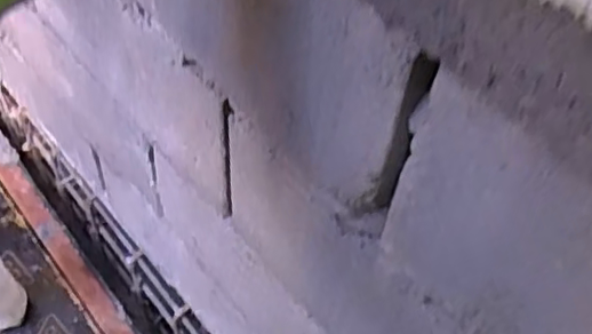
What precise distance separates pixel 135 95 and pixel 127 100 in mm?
43

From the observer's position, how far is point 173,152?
76.7cm

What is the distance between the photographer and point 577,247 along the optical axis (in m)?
0.348

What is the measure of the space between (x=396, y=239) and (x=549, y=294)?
11.7cm

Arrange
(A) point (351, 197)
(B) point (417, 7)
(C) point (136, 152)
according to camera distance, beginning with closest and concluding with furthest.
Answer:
(B) point (417, 7), (A) point (351, 197), (C) point (136, 152)

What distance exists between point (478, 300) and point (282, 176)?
19.2 centimetres

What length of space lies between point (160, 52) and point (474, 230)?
1.117 ft

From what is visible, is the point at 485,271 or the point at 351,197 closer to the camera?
the point at 485,271

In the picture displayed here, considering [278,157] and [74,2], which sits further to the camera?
[74,2]

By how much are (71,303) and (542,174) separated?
3.620 feet

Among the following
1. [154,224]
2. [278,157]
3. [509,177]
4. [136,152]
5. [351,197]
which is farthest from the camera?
[154,224]

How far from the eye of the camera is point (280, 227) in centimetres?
64.7

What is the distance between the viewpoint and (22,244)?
133.9 centimetres

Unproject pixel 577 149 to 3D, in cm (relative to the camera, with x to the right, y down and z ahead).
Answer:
(10.8, -0.7, 28.7)

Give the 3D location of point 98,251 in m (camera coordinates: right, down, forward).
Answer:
(-0.424, 0.181, 1.503)

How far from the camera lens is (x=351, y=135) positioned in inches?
17.86

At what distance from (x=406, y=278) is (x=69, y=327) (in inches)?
36.40

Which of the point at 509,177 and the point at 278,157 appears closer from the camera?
the point at 509,177

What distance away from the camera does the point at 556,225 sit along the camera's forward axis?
0.351 meters

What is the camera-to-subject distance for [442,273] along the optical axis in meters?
0.455

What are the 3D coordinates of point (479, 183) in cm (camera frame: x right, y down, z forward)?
(9.5, 0.9, 38.0)

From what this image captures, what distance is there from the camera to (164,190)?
2.912 feet

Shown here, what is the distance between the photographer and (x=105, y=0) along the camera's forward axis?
2.223 ft
